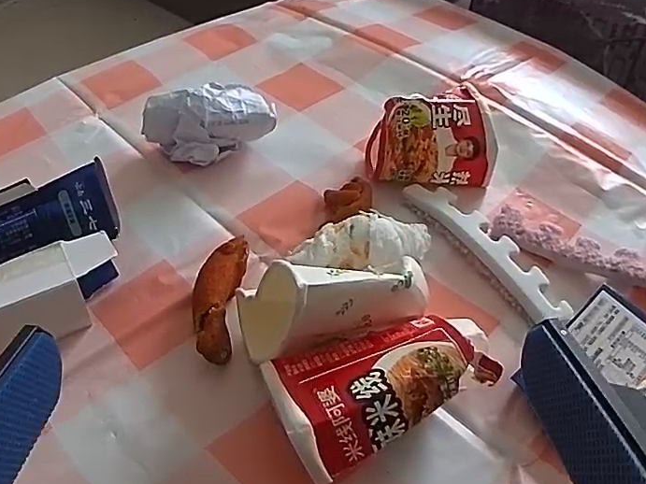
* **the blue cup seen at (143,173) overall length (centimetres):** not found
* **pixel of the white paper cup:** (332,306)
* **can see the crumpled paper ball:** yes
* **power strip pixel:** not in this picture
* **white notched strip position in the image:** (481,250)
